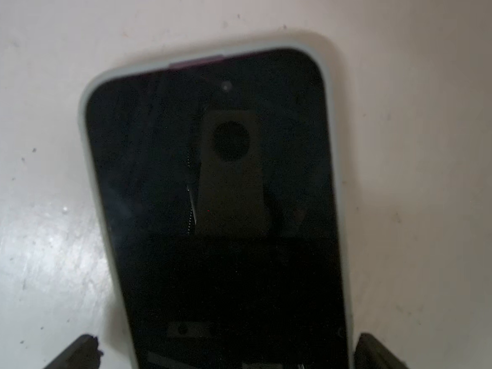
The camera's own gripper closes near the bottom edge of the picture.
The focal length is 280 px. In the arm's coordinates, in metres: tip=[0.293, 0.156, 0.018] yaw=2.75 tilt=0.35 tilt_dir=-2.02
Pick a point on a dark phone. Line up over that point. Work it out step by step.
Dark phone: pixel (208, 137)
Going straight down, the gripper lands at: (222, 349)
Error right in the picture ≈ -0.005 m
Error up in the picture ≈ 0.066 m
Picture right, in the arm's axes = (cos(yaw), sin(yaw)) = (cos(2.75), sin(2.75)) = (-0.924, 0.382)
Picture up, in the arm's axes = (-sin(yaw), cos(yaw)) = (-0.382, -0.924)
Move = error right × picture right + error up × picture up = -0.005 × (-0.924, 0.382) + 0.066 × (-0.382, -0.924) = (-0.021, -0.063) m
New position = tip + move = (0.293, 0.156) + (-0.021, -0.063) = (0.272, 0.093) m
Length of the move = √((-0.021)² + (-0.063)²) = 0.066 m
Lined up before the move (within 0.02 m)? 0.066 ≥ 0.02, so no
